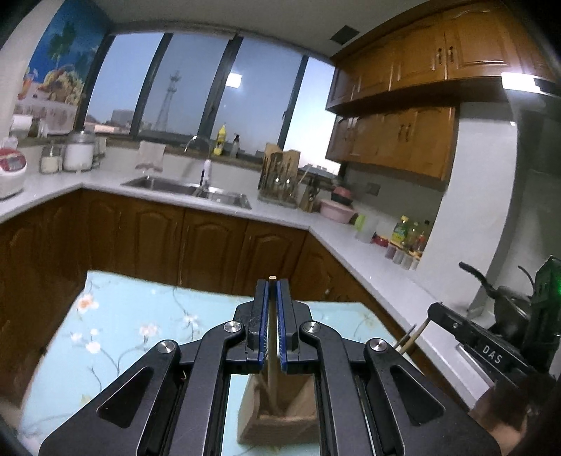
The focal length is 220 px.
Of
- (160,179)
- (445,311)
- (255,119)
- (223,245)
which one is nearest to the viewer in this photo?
(445,311)

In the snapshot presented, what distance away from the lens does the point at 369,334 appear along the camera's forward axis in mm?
493

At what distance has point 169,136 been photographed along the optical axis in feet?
5.13

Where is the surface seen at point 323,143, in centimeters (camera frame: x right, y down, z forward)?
(48.9, -80.3, 184.3)

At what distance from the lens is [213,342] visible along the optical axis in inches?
2.69

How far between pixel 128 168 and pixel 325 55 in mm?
2024

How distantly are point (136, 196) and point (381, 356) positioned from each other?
1.25 metres

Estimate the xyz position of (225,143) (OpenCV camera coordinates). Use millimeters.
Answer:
(-357, -700, 1633)

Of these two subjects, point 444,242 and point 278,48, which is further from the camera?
point 278,48

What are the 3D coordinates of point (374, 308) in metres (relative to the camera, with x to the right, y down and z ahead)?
(0.355, 0.264, 0.638)

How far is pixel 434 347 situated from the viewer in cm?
37.7

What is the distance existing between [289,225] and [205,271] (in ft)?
1.88

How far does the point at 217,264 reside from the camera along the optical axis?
1252 mm

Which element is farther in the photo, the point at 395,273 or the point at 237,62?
the point at 237,62

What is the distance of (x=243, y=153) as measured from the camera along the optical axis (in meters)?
1.74

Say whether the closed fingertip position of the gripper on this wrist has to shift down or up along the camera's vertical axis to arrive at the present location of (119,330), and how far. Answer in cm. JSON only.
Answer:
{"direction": "down", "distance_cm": 15.4}

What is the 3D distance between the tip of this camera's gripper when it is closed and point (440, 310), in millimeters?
172

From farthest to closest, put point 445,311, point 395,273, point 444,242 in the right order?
point 395,273
point 444,242
point 445,311

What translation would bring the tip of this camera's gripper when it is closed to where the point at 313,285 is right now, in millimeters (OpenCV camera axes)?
(229, 251, 960)

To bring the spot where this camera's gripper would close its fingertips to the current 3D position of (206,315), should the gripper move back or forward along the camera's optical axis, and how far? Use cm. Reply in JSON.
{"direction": "forward", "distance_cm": 30.2}

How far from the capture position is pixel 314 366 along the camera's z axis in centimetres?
6.5

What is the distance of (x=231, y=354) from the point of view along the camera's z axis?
6.7cm

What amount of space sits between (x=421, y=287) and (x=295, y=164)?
119.8 cm

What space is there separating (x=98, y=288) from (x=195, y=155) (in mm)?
1357

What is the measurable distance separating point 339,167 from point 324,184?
1.163ft

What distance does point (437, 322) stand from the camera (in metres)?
0.15

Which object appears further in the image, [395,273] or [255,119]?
[255,119]
